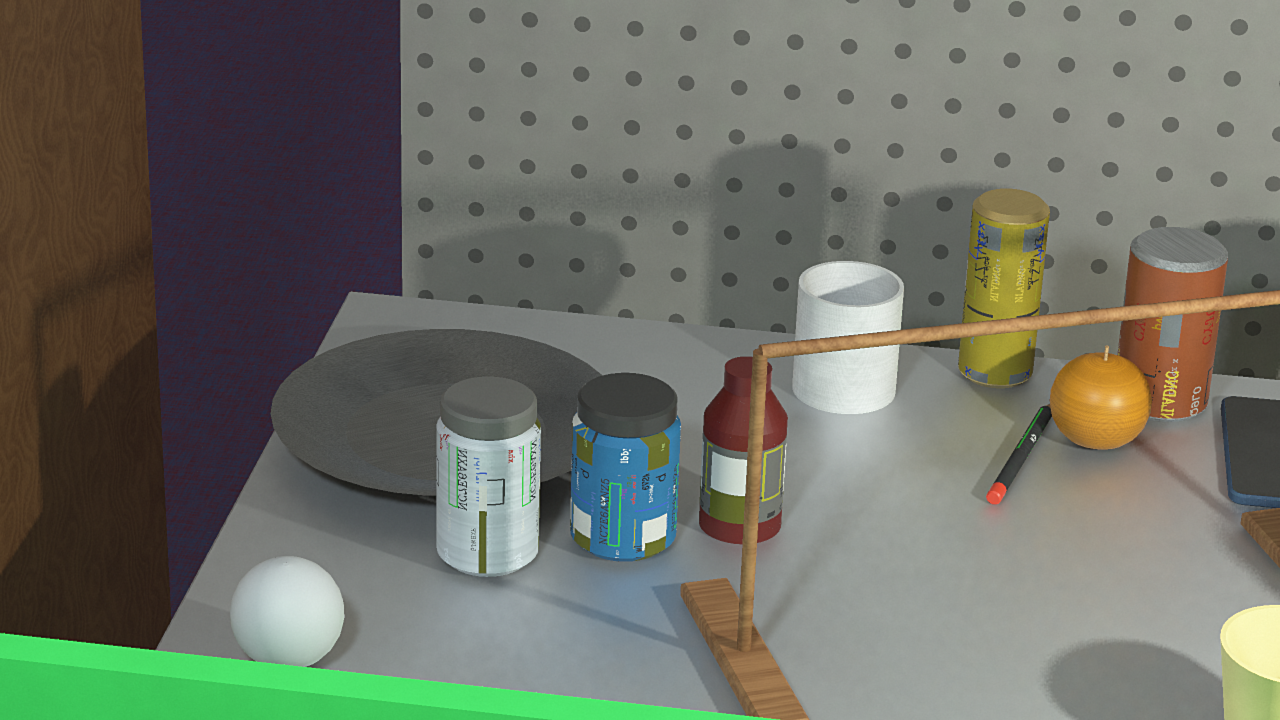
What's the distance between the can near <1003, 284> and the surface at <1010, 180>?
1) 0.13 metres
2) 0.19 metres
3) 0.29 metres
3)
Which object lies further away from the lens, the ball near <287, 612> or the can near <1003, 284>?
1) the ball
2) the can
2)
The surface at <1029, 429> is how far from the camera?
1) 2.01 metres
2) 3.50 metres
1)
What's the depth to the bottle near <732, 458>?
1) 3.05 metres
2) 1.85 metres
3) 5.03 metres
4) 1.12 metres
2)
Compute the depth of the surface at <1010, 180> in camera coordinates.
1) 1.32 metres
2) 4.01 metres
3) 2.31 metres
4) 0.76 metres
3)
